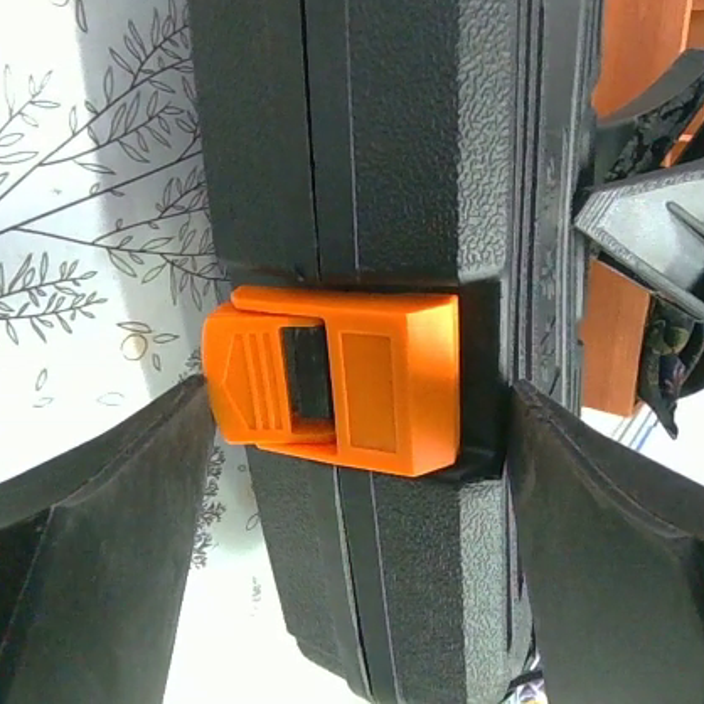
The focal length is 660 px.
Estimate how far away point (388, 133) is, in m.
0.122
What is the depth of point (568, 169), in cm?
19.2
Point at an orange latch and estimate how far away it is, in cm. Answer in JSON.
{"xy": [393, 342], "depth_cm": 12.7}
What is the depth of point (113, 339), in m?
0.162
